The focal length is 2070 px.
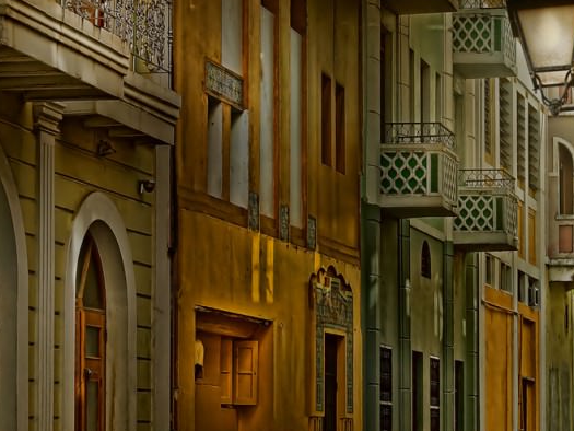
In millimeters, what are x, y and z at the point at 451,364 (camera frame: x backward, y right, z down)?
(-28893, 2289, 2083)

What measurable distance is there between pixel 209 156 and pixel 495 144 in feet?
44.3

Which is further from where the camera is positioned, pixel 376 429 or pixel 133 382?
pixel 376 429

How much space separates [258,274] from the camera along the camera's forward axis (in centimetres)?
2055

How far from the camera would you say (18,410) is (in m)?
14.4

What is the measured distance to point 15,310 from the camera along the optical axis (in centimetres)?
1446

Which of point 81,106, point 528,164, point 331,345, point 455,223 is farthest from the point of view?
point 528,164

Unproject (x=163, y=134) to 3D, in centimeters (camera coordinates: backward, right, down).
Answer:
(-1714, -102, -67)

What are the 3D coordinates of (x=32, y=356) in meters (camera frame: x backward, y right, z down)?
(-14.73, -1.81, 1.00)

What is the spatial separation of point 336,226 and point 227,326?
3702mm

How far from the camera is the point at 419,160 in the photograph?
984 inches

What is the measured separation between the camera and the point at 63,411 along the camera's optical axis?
1538 centimetres

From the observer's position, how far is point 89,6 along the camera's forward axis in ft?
48.8

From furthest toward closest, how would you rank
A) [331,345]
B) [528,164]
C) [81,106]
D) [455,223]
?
[528,164], [455,223], [331,345], [81,106]

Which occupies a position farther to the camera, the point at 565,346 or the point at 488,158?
the point at 565,346

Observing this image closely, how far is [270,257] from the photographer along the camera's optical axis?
20957 mm

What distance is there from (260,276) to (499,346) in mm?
12947

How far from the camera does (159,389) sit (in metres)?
17.7

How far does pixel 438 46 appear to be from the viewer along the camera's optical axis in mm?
28475

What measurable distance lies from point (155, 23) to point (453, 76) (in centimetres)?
1243

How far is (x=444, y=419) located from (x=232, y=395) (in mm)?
8362

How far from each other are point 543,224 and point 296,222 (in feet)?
53.6

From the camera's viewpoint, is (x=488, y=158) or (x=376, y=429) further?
(x=488, y=158)
